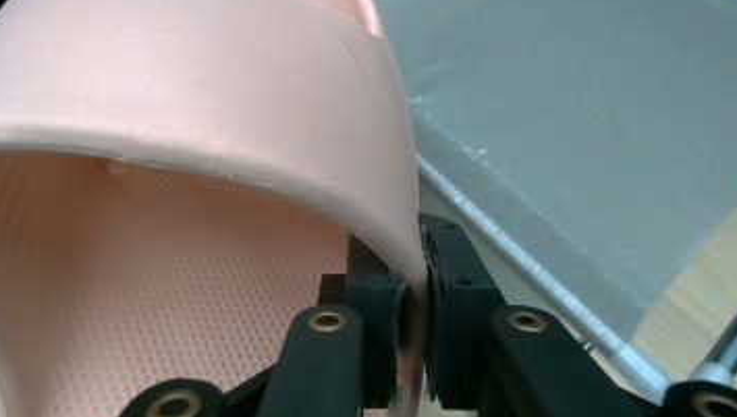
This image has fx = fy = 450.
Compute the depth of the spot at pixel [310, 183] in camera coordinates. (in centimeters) around 7.1 cm
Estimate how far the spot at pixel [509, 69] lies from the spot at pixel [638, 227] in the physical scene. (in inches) around 4.3 in
